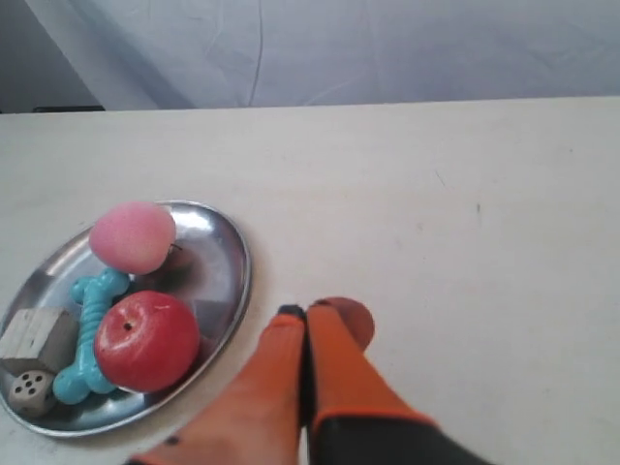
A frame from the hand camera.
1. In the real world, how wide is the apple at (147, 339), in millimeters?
80 millimeters
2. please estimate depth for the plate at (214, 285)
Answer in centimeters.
48.6 centimeters
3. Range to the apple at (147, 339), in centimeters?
36.9 centimeters
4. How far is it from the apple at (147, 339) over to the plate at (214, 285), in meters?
0.122 meters
